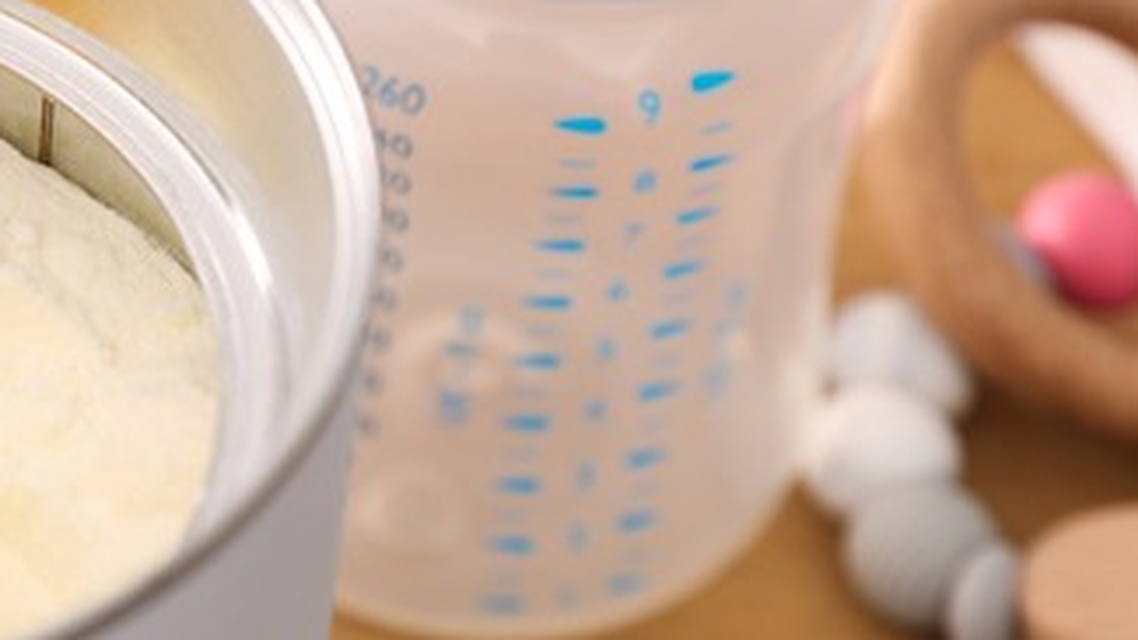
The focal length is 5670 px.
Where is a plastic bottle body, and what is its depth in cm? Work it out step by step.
Position in the image: (583, 264)
Endpoints: (554, 634), (604, 5)
Apparent size = sqrt((604 - 554)^2 + (634 - 5)^2) = 631 px
Actual size: about 6.3 cm
Depth = focal length * actual size / apparent size = 5670 * 6.3 / 631 = 56.6 cm
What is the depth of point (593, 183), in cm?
55.2
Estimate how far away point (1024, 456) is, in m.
0.594
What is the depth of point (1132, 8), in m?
0.592
